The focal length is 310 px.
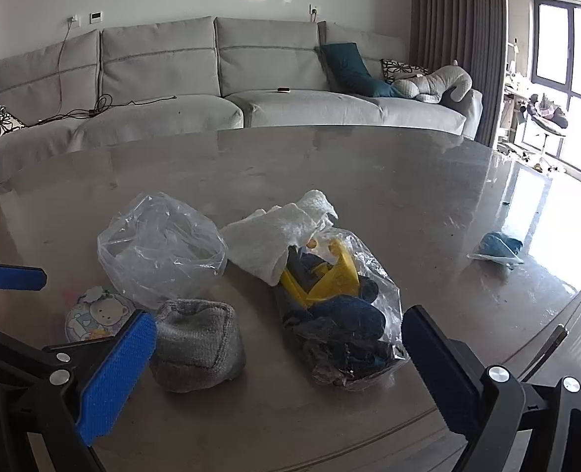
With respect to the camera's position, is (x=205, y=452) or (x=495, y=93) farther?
(x=495, y=93)

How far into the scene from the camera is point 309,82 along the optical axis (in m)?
1.729

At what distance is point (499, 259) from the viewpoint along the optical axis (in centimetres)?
23.4

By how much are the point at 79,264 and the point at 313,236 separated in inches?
8.32

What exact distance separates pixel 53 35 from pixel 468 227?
2284 millimetres

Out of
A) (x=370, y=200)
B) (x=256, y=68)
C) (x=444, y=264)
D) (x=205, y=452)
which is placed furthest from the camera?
(x=256, y=68)

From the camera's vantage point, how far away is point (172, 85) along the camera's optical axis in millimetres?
1432

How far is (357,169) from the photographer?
454mm

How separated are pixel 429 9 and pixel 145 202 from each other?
2789 millimetres

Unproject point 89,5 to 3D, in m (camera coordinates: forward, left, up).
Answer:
(1.165, 1.251, 1.455)

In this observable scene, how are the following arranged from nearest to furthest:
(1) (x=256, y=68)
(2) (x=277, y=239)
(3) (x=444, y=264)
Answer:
(2) (x=277, y=239), (3) (x=444, y=264), (1) (x=256, y=68)

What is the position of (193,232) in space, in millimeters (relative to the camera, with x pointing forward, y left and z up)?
(198, 65, 2)

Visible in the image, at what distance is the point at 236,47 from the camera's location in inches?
60.54

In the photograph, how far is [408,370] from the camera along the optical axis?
16.3 centimetres

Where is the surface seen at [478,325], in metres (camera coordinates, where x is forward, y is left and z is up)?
(0.190, -0.142, -0.068)

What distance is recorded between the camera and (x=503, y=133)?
278.2 cm

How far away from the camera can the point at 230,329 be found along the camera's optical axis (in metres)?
0.147

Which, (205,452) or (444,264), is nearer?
(205,452)

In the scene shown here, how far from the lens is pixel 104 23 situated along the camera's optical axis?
1281 millimetres

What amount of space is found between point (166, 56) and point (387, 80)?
4.789 feet

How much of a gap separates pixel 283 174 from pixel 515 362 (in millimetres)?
361

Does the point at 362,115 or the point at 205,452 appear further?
the point at 362,115

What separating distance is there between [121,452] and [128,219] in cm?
15.1
